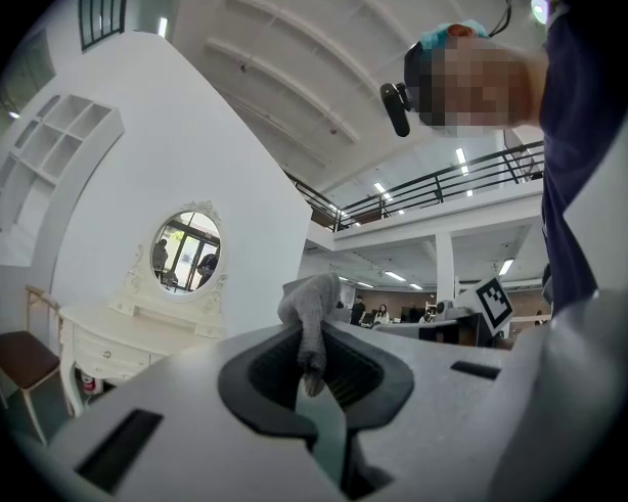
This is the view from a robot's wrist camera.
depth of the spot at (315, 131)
4199 mm

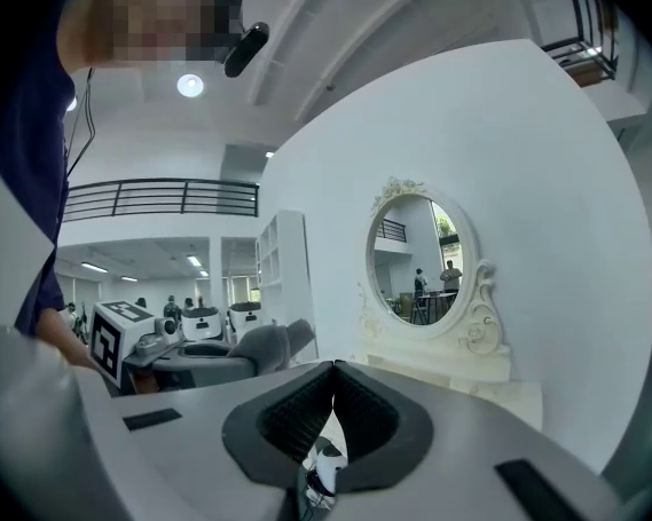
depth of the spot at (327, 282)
1273 mm

